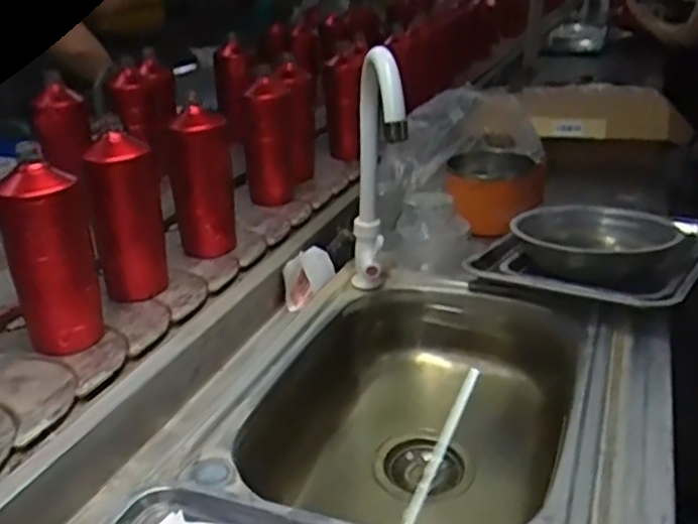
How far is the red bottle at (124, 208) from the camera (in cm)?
83.8
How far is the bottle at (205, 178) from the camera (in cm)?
95.1
